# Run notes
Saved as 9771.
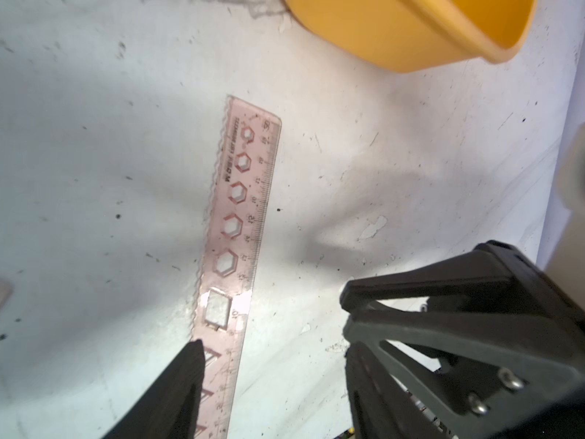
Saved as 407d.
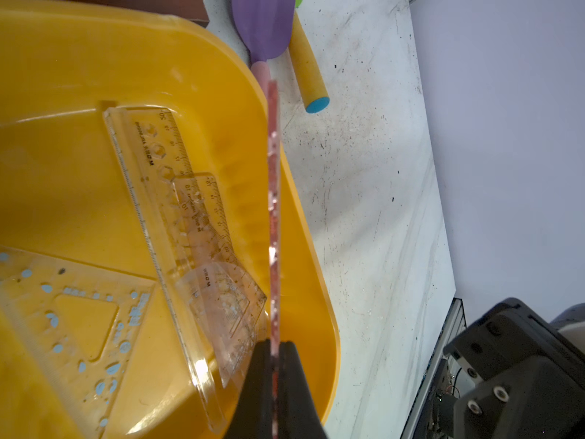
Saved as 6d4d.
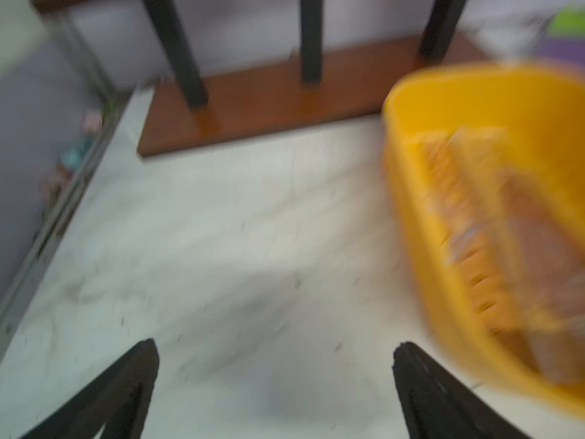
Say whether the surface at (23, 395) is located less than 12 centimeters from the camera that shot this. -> no
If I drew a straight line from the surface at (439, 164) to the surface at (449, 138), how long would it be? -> Around 4.6 centimeters.
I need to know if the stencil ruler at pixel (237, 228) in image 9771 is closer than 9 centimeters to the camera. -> no
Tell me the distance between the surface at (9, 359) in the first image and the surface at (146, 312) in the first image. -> Just about 4.5 centimeters.
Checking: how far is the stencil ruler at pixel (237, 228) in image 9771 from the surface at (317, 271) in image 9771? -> Close to 6.7 centimeters.
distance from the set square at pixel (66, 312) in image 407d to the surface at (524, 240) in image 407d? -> approx 77.2 centimeters
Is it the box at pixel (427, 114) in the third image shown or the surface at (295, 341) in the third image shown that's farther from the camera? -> The box at pixel (427, 114) in the third image shown lies farther out.
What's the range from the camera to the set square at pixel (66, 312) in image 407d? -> 12.4 centimeters or so.
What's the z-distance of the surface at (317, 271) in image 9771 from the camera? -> Roughly 16.9 centimeters.
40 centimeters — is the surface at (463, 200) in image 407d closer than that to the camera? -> no
